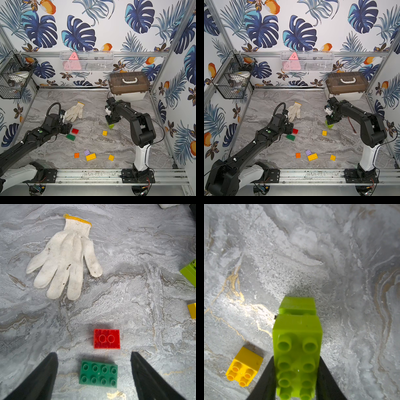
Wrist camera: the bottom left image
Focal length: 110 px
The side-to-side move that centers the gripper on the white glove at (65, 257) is 7 centimeters left.
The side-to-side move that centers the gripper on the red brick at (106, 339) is 2 centimeters right.
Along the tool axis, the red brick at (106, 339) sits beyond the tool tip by 8 centimeters.
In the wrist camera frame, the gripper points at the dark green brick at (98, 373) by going down.
